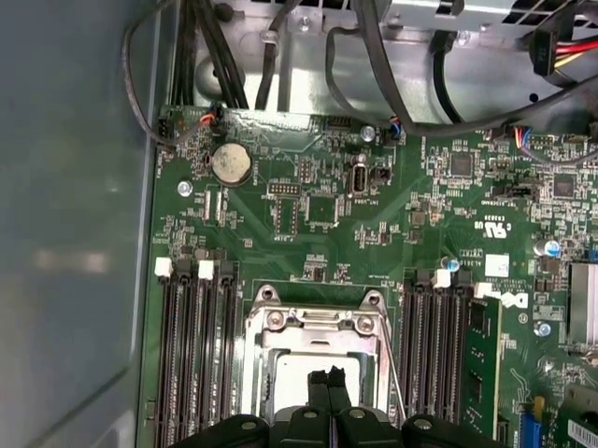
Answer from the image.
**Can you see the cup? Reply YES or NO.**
NO.

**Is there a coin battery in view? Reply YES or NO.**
YES.

